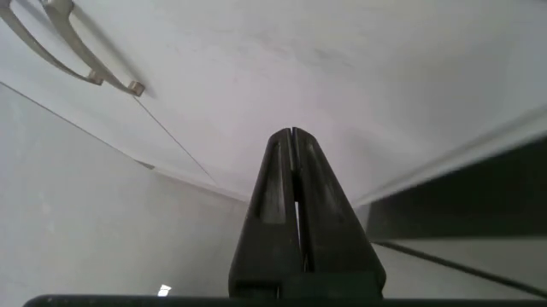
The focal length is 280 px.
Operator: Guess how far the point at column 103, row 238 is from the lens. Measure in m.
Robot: 0.871
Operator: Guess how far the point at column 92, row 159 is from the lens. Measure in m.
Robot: 0.936
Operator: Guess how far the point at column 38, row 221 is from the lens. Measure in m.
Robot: 0.886
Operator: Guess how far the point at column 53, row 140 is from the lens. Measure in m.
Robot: 0.963
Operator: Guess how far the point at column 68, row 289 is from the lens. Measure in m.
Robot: 0.853
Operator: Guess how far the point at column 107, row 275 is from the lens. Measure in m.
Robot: 0.850
